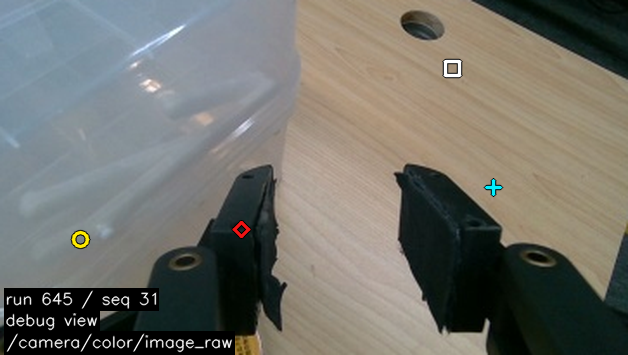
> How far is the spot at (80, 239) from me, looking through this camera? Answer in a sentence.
That's 13.7 centimetres.
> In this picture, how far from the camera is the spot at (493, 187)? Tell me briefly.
31.7 centimetres from the camera.
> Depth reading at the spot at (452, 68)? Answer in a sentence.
That's 38.5 centimetres.
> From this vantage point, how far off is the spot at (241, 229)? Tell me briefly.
Estimated at 7.6 centimetres.
